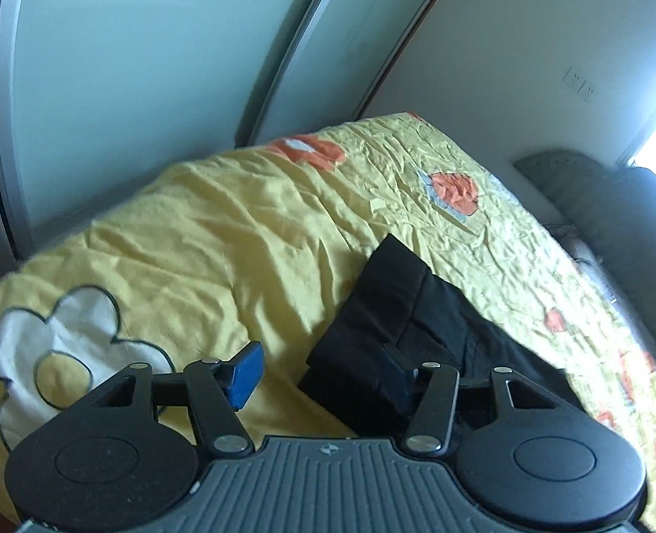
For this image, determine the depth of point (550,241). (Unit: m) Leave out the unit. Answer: 0.666
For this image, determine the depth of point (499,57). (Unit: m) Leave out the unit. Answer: 1.045
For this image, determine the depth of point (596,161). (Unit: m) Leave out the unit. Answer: 1.022
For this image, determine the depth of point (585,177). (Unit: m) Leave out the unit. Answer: 1.080
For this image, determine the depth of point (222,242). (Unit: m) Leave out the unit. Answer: 0.201
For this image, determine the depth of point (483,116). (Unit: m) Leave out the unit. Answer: 1.213
